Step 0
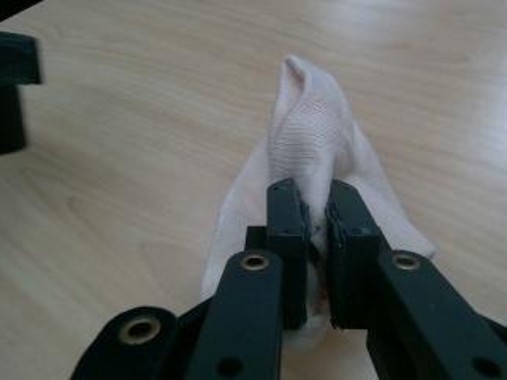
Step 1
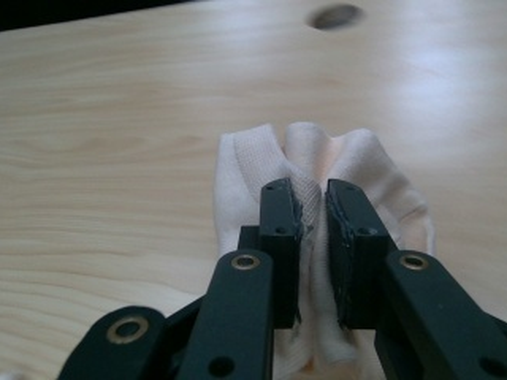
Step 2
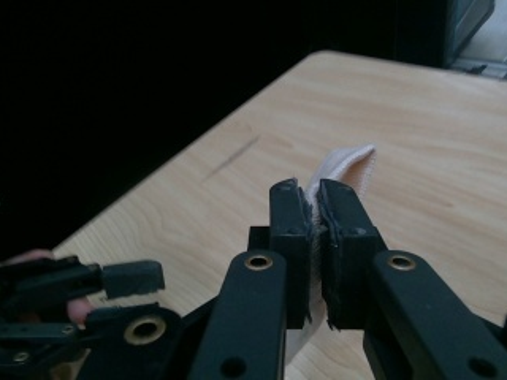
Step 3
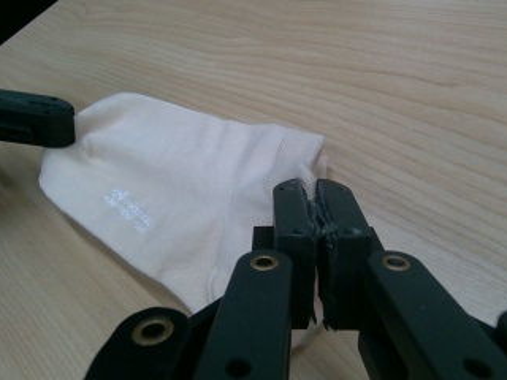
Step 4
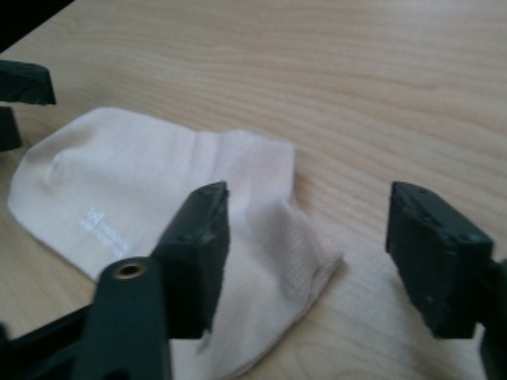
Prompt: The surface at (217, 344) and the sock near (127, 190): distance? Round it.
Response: approximately 0.09 meters

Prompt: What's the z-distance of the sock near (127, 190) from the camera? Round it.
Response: approximately 0.17 meters

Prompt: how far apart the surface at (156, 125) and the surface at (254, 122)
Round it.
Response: approximately 0.05 meters

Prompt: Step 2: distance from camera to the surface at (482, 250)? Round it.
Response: approximately 0.23 meters

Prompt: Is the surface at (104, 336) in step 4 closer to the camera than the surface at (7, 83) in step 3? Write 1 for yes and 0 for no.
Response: 1

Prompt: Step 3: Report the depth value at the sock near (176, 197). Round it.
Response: approximately 0.17 meters

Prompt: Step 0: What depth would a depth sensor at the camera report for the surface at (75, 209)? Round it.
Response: approximately 0.20 meters

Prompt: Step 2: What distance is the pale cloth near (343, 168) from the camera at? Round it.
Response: approximately 0.13 meters

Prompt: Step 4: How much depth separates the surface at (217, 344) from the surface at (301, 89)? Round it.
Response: approximately 0.07 meters

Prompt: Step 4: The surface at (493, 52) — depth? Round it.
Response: approximately 0.15 meters

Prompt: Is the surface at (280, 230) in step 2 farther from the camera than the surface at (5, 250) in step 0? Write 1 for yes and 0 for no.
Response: 0

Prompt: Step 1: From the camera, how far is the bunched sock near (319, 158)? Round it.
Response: approximately 0.15 meters

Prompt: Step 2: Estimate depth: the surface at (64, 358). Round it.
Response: approximately 0.19 meters

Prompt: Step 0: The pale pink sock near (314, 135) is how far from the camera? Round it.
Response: approximately 0.09 meters

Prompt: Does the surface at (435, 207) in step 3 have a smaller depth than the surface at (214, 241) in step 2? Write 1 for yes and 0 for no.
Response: 1

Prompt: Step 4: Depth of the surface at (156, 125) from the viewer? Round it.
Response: approximately 0.18 meters

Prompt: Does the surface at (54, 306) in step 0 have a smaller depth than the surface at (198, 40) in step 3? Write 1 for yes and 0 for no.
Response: 1

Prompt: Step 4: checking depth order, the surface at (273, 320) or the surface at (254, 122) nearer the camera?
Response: the surface at (273, 320)

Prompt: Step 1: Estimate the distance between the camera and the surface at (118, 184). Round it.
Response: approximately 0.25 meters

